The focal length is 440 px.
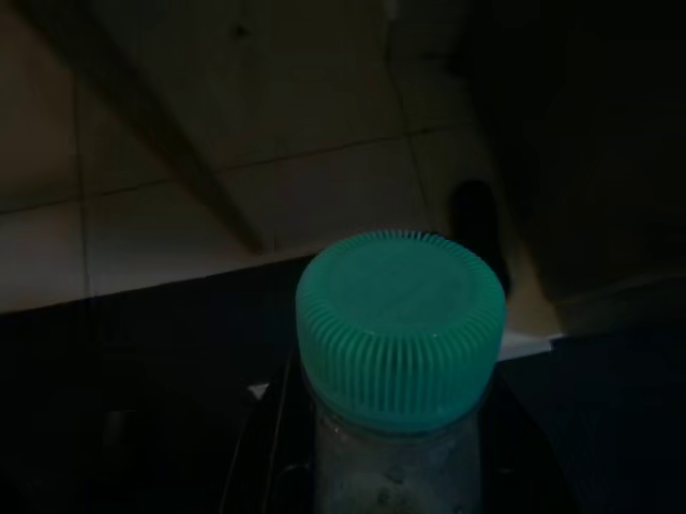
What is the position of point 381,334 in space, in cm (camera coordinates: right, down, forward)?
(0.5, 1.2, 6.1)

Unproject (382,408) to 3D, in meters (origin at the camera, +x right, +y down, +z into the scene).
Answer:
(0.006, 0.023, 0.062)

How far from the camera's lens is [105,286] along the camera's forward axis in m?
0.549

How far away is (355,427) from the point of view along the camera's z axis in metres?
0.065

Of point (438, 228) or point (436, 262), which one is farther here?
point (438, 228)

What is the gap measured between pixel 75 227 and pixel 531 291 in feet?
1.944

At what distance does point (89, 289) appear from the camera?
1.798 feet

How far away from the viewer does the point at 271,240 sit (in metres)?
0.555

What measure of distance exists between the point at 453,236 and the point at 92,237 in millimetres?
468

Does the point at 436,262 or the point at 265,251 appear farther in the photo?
the point at 265,251

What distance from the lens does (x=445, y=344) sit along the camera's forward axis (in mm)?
60

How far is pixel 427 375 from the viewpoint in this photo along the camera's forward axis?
0.060m

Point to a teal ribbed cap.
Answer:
[400, 331]

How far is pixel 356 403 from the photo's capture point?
0.206ft

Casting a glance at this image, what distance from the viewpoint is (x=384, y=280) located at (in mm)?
70

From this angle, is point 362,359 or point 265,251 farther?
point 265,251

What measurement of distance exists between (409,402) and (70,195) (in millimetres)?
647
